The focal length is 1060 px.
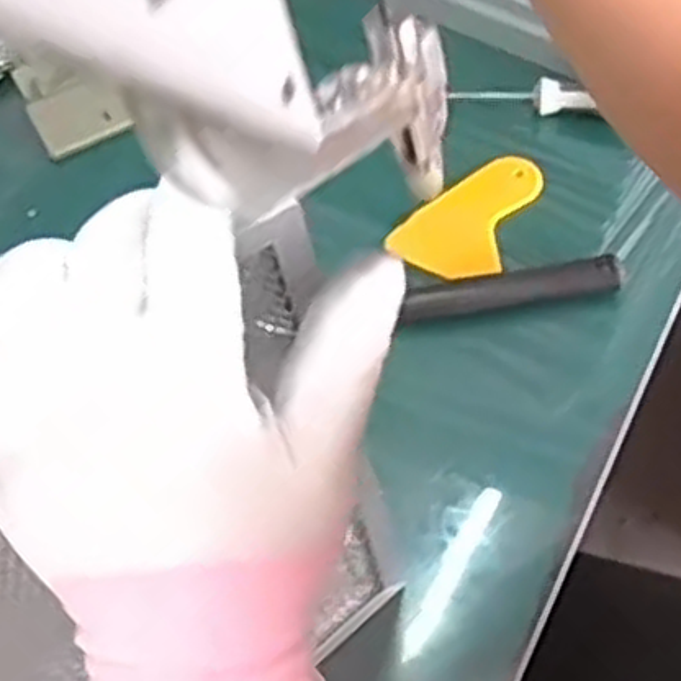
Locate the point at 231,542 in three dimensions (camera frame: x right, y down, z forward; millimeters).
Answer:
(-27, 52, 277)

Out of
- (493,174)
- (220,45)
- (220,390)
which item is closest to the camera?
(220,45)

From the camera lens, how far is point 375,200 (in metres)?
0.886

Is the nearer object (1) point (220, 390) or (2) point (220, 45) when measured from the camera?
(2) point (220, 45)

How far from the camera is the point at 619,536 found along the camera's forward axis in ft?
4.429

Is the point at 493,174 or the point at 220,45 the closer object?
the point at 220,45

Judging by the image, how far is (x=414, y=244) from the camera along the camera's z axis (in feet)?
2.033

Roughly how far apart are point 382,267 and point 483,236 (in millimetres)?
370

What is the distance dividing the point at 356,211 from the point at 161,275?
0.623m

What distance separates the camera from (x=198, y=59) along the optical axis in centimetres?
18.1

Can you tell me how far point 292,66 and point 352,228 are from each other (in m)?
0.685

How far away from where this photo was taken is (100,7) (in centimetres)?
16.0

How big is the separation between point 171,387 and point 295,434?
34 mm

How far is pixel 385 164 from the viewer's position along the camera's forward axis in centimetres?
87.3

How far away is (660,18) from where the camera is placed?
0.281m

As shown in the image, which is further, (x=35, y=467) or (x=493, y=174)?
(x=493, y=174)

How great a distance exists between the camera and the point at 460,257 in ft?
2.041

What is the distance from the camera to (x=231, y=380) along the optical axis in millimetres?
273

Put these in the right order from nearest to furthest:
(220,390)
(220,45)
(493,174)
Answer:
(220,45)
(220,390)
(493,174)

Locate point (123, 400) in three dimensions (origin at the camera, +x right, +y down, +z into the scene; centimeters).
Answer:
(-5.3, 1.5, 26.9)

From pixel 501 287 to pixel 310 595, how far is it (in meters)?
0.347

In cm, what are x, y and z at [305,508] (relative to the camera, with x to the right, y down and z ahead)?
(-0.9, 4.4, 28.2)
